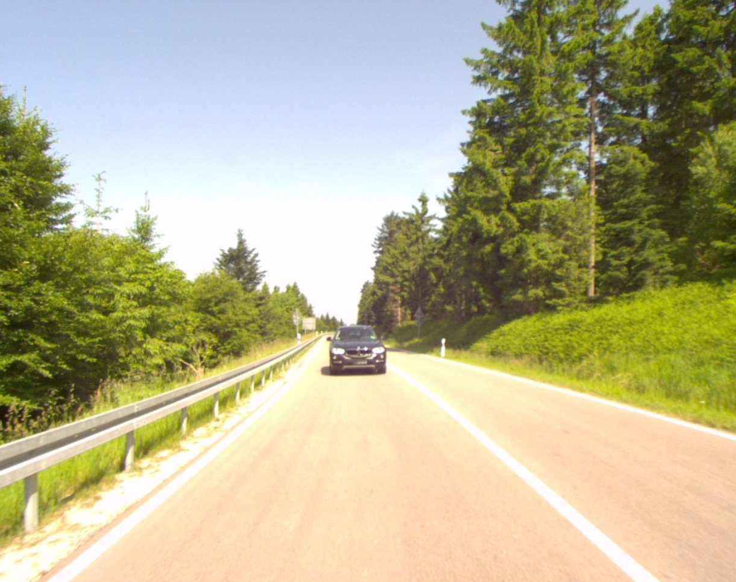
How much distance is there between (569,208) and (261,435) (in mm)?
26949

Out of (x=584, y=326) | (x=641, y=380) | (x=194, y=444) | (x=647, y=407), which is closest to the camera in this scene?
(x=194, y=444)

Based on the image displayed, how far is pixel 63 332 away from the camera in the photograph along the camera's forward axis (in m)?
14.5

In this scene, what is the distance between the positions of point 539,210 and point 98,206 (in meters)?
22.6

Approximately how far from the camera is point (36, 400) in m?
13.1

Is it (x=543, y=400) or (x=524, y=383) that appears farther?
(x=524, y=383)

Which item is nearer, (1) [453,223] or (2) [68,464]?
(2) [68,464]

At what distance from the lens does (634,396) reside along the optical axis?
42.1ft

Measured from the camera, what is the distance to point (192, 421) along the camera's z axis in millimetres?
8966

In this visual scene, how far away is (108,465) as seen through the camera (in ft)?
21.7

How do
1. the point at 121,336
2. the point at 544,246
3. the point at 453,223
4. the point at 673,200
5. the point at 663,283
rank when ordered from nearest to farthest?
the point at 121,336, the point at 663,283, the point at 544,246, the point at 673,200, the point at 453,223

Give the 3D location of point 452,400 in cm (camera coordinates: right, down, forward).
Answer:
(195, 250, 1230)

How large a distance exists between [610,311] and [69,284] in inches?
753

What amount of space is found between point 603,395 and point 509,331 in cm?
1674

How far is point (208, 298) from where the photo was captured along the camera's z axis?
35.6 metres

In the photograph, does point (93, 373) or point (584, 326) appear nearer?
point (93, 373)

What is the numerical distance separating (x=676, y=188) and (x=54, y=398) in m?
37.7

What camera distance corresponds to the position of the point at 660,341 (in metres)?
16.2

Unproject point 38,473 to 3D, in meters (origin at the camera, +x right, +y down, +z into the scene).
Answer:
(-2.72, 1.52, 4.53)

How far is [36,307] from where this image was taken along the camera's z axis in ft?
42.4

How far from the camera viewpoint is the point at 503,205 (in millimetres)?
31977

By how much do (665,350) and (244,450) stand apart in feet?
41.5

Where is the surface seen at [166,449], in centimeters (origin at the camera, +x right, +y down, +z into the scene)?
(-283, 224, 769)
